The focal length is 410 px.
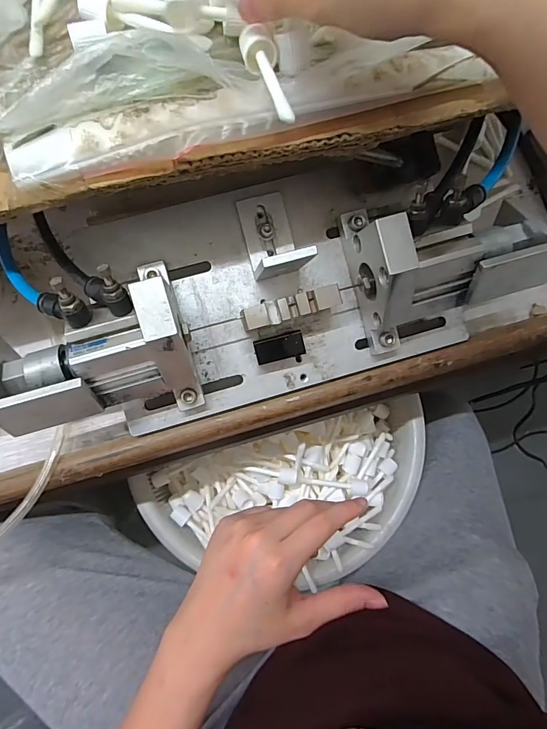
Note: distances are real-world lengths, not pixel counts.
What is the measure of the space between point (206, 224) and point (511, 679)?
46.0cm

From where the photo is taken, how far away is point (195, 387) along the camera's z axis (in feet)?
0.98

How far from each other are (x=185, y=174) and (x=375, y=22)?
11.3 centimetres

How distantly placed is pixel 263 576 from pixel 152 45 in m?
0.30

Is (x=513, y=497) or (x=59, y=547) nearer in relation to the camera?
(x=59, y=547)

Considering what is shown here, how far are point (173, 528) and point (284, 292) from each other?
32.0cm

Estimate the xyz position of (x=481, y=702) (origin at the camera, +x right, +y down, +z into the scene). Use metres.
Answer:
(0.159, 0.259, 0.327)

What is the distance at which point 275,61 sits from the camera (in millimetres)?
225

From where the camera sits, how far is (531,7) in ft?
0.45

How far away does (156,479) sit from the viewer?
0.50 metres

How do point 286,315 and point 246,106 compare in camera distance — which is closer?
point 246,106

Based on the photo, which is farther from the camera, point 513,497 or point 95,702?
point 513,497

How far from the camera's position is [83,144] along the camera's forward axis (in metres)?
0.21

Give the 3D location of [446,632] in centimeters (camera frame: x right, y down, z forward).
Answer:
(15.3, 23.9, 37.7)

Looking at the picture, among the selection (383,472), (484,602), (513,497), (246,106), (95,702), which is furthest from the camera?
(513,497)

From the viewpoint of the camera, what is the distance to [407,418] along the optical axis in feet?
1.69

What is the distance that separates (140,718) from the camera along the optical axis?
261 millimetres

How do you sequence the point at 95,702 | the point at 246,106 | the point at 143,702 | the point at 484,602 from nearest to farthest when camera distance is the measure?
the point at 246,106 < the point at 143,702 < the point at 95,702 < the point at 484,602

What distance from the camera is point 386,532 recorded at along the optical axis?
1.561ft

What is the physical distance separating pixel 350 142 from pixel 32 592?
415 mm

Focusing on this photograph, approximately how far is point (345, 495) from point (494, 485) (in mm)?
186

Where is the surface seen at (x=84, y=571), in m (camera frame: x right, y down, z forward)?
(-0.170, 0.185, 0.361)

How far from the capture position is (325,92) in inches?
8.49
